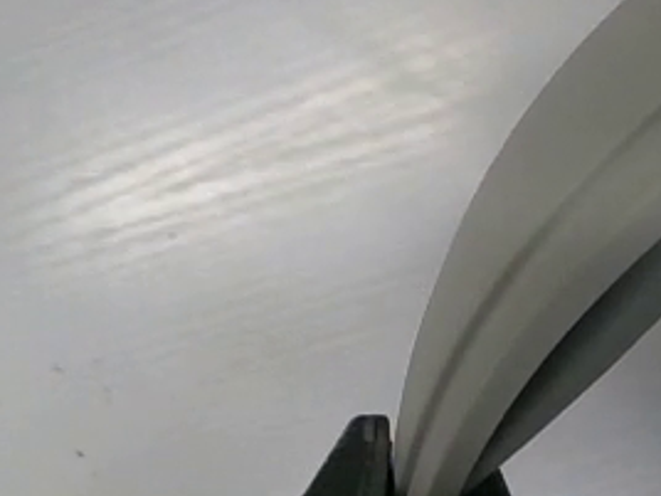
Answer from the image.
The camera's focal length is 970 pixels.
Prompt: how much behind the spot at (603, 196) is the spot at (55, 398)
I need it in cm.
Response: About 23.1 cm.

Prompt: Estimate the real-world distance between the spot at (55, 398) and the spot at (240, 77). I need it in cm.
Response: About 12.0 cm.

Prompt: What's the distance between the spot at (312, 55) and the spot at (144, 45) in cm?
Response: About 5.0 cm.

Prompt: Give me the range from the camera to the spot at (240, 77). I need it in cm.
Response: About 30.0 cm.

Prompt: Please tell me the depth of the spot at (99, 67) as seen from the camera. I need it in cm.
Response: About 30.8 cm.

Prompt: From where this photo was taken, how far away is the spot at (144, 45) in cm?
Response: About 30.4 cm.

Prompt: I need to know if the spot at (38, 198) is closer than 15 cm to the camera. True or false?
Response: False.

